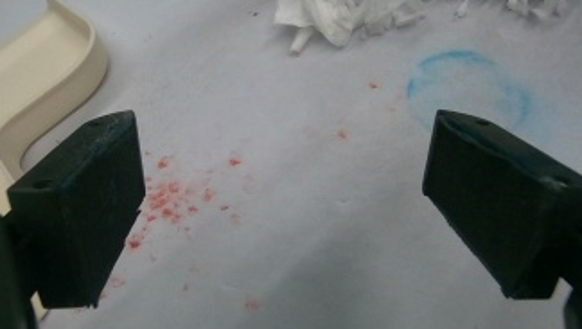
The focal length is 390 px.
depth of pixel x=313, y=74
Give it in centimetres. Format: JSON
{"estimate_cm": 18.2}

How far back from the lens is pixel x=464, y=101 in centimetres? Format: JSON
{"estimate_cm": 16.2}

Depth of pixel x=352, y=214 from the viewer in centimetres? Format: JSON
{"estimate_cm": 14.2}

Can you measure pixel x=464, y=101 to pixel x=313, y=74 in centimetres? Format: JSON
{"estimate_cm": 6.5}

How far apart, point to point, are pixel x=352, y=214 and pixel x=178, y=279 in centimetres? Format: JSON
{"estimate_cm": 6.6}

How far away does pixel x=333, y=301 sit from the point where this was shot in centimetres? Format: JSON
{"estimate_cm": 12.7}

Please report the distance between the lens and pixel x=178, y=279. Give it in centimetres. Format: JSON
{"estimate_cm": 13.7}

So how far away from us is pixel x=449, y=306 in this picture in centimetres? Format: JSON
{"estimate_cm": 12.2}

